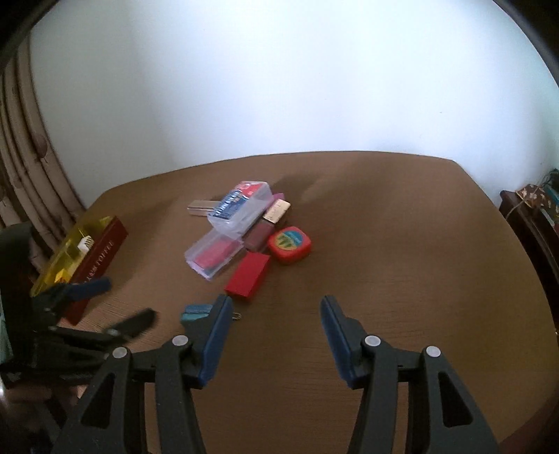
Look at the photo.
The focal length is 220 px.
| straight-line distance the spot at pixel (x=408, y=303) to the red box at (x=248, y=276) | 18.1 centimetres |
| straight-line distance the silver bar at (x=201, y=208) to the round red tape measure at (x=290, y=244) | 19.1 centimetres |
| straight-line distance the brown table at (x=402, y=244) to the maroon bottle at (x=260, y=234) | 18.9 centimetres |
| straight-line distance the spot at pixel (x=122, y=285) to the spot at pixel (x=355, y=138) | 58.0 centimetres |
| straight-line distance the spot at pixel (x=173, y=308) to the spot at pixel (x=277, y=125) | 45.2 centimetres |
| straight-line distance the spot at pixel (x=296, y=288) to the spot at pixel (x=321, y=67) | 45.9 centimetres |
